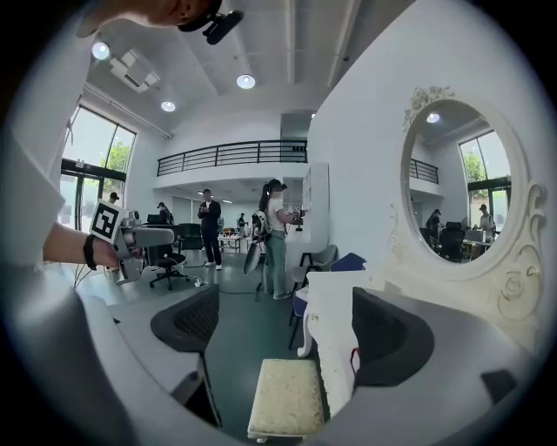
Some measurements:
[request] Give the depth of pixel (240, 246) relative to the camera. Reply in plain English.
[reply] Close to 4.39 m.
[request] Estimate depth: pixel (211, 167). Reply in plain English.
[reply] I'd estimate 4.00 m.
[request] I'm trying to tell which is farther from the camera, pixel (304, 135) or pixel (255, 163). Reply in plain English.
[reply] Pixel (304, 135).
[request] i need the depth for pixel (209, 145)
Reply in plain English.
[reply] Depth: 4.01 m.
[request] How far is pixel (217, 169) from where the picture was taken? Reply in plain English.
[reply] Estimated at 4.00 m.
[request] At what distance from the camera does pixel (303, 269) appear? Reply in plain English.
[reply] About 1.64 m from the camera.
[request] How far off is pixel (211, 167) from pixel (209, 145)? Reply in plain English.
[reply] 0.96 m or so.
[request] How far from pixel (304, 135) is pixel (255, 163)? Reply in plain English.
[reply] Around 2.40 m.
